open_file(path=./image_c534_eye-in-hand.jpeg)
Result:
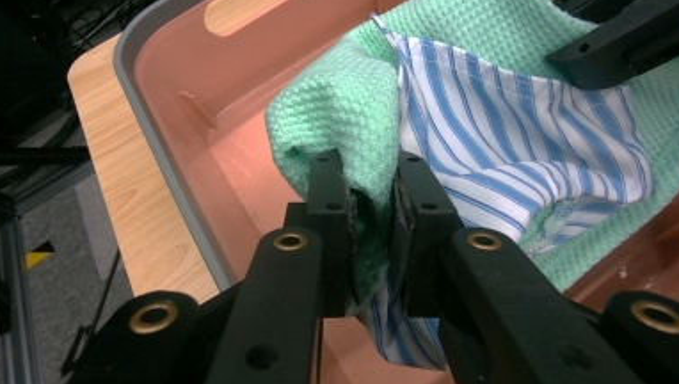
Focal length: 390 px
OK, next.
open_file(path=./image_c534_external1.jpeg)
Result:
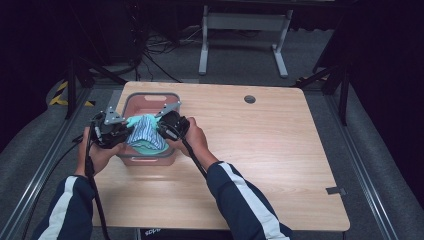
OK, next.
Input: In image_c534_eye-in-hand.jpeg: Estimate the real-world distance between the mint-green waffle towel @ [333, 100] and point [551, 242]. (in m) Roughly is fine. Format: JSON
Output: {"answer_m": 0.10}
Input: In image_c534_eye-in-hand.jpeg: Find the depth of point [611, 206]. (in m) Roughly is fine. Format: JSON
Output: {"answer_m": 0.14}
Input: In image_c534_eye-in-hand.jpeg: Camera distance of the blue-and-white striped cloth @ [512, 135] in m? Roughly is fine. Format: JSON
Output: {"answer_m": 0.13}
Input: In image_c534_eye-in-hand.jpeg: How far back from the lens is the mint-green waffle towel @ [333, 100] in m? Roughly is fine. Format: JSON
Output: {"answer_m": 0.10}
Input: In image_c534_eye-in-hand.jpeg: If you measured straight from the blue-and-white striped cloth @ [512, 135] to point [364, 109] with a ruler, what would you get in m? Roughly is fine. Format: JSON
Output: {"answer_m": 0.06}
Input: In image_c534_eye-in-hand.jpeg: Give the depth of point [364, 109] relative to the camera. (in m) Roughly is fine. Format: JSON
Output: {"answer_m": 0.10}
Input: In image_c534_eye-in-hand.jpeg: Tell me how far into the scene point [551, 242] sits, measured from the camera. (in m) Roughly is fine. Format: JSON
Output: {"answer_m": 0.14}
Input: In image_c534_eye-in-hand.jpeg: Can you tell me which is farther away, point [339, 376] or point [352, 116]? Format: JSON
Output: {"answer": "point [339, 376]"}
